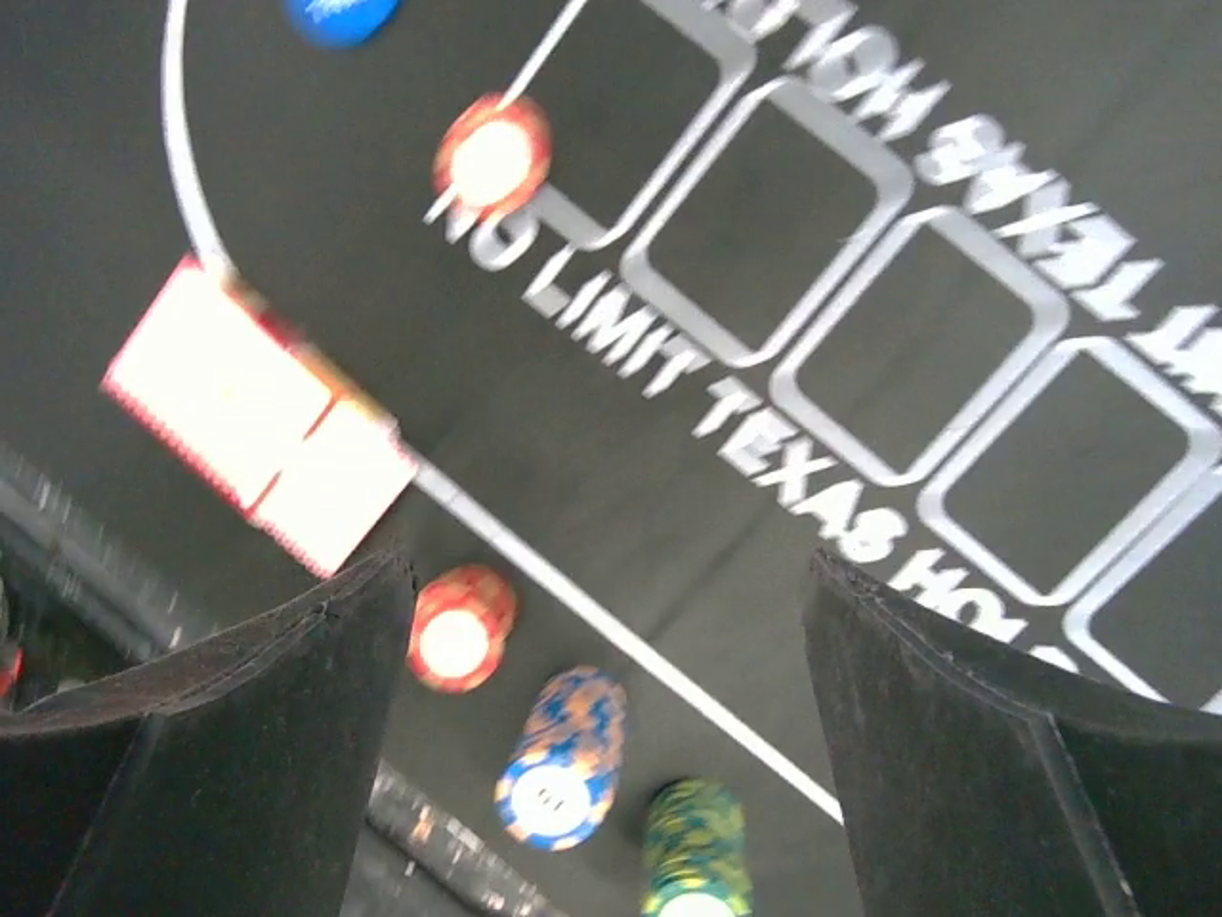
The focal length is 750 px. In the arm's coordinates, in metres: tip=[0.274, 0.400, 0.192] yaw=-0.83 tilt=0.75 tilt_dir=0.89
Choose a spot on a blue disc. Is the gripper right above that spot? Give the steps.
Blue disc: at (333, 33)
Where the gripper would land: (667, 461)
Offset right in the image ~ -0.139 m
Offset up in the image ~ 0.179 m
Image right, in the arm's axes = (cos(yaw), sin(yaw)) = (cos(-0.83), sin(-0.83)) = (0.675, -0.738)
Image up, in the arm's axes = (-sin(yaw), cos(yaw)) = (0.738, 0.675)
Move = offset right * image right + offset up * image up = -0.139 * (0.675, -0.738) + 0.179 * (0.738, 0.675) = (0.038, 0.223) m
New position = tip + move = (0.274, 0.400) + (0.038, 0.223) = (0.312, 0.623) m
Length of the move = sqrt(0.038**2 + 0.223**2) = 0.226 m
Lined up (within 0.02 m)? 0.226 >= 0.02, so no
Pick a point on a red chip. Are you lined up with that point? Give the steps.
Red chip: at (468, 606)
Where the gripper would land: (667, 461)
Offset right in the image ~ -0.080 m
Offset up in the image ~ -0.057 m
Image right, in the arm's axes = (cos(yaw), sin(yaw)) = (cos(-0.83), sin(-0.83)) = (0.675, -0.738)
Image up, in the arm's axes = (-sin(yaw), cos(yaw)) = (0.738, 0.675)
Move = offset right * image right + offset up * image up = -0.080 * (0.675, -0.738) + (-0.057) * (0.738, 0.675) = (-0.096, 0.021) m
New position = tip + move = (0.274, 0.400) + (-0.096, 0.021) = (0.178, 0.421) m
Length of the move = sqrt((-0.096)**2 + 0.021**2) = 0.098 m
Lined up (within 0.02 m)? 0.098 >= 0.02, so no
